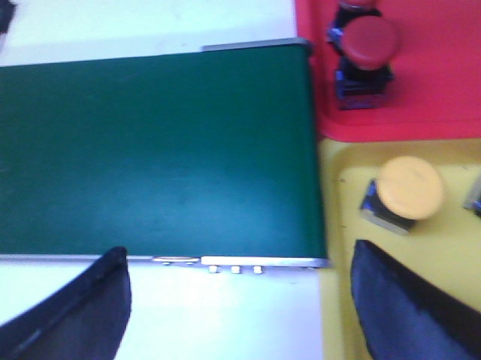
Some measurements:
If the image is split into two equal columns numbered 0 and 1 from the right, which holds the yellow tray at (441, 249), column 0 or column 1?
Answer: column 0
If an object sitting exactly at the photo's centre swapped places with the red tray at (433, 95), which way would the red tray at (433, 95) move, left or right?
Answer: left
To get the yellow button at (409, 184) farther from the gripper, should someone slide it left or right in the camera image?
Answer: right
